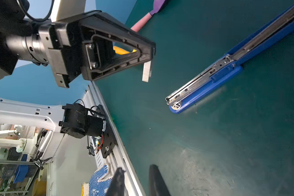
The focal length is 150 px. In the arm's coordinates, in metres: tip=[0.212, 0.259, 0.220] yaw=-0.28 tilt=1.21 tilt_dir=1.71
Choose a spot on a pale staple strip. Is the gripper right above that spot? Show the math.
Pale staple strip: at (146, 71)
Going straight down, the gripper lands at: (242, 179)
Error right in the picture ≈ -0.013 m
Error up in the picture ≈ 0.099 m
Picture right, in the arm's axes = (cos(yaw), sin(yaw)) = (cos(-0.28), sin(-0.28)) = (0.961, -0.276)
Picture up, in the arm's axes = (-sin(yaw), cos(yaw)) = (0.276, 0.961)
Move = error right * picture right + error up * picture up = -0.013 * (0.961, -0.276) + 0.099 * (0.276, 0.961) = (0.015, 0.099) m
Goal = tip + move = (0.212, 0.259) + (0.015, 0.099) = (0.227, 0.358) m
Length of the move = sqrt(0.015^2 + 0.099^2) = 0.100 m
Lined up (within 0.02 m)? 0.100 >= 0.02, so no
